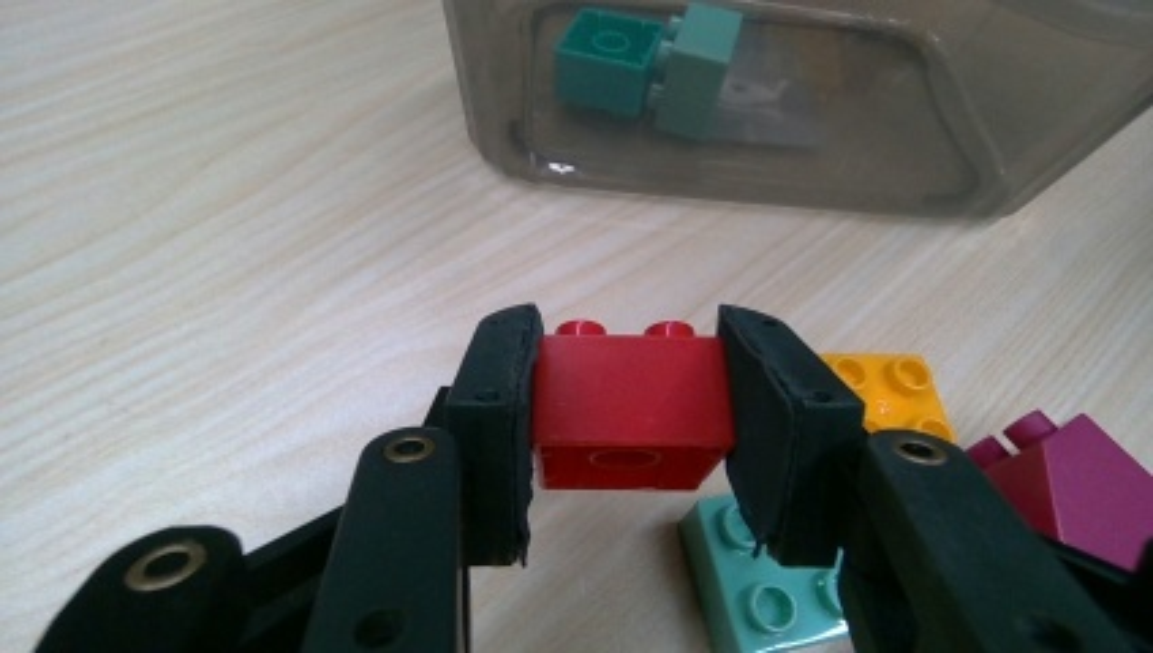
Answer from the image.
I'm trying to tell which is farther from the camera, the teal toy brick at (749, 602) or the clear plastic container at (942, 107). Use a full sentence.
Looking at the teal toy brick at (749, 602) and the clear plastic container at (942, 107), the one further back is the clear plastic container.

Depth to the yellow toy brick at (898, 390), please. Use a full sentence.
The depth of the yellow toy brick at (898, 390) is 15cm.

